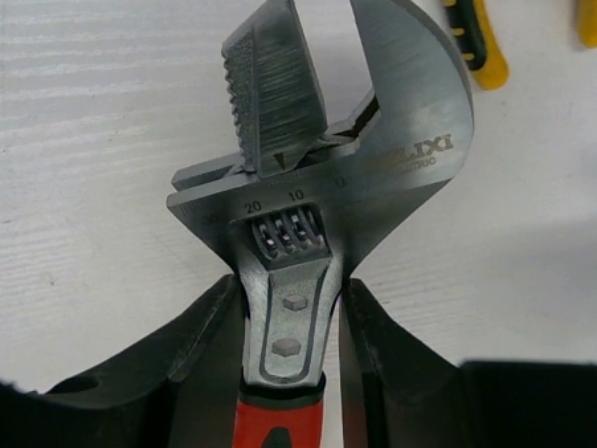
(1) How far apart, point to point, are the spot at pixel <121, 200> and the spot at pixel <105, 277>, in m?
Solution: Approximately 0.03 metres
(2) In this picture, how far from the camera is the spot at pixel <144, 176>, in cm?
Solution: Approximately 17 centimetres
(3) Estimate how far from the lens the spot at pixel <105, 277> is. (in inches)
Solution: Approximately 7 inches
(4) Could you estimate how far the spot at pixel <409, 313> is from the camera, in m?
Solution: Approximately 0.22 metres
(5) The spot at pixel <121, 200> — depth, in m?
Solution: Approximately 0.18 metres
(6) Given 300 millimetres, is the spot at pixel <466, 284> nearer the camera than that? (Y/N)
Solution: Y
